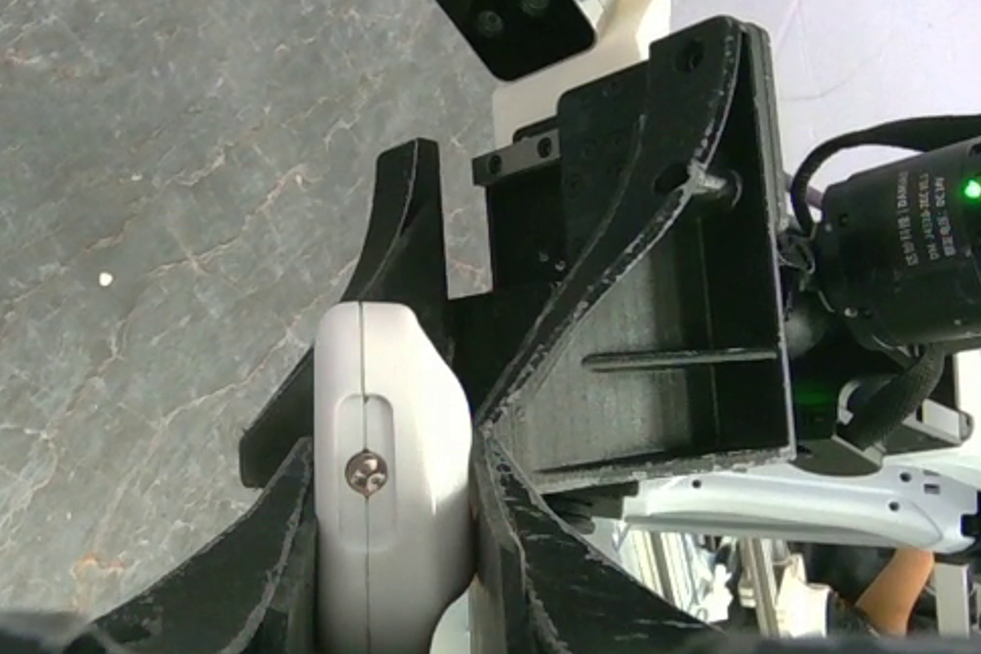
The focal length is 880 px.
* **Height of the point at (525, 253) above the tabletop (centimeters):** 22.9
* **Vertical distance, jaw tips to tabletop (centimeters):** 26.2
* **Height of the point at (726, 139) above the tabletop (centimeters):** 29.9
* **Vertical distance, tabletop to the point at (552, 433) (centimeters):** 27.5
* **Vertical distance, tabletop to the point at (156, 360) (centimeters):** 0.0
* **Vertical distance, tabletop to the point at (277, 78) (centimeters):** 0.0
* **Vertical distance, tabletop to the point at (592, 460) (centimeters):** 27.8
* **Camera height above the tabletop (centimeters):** 34.7
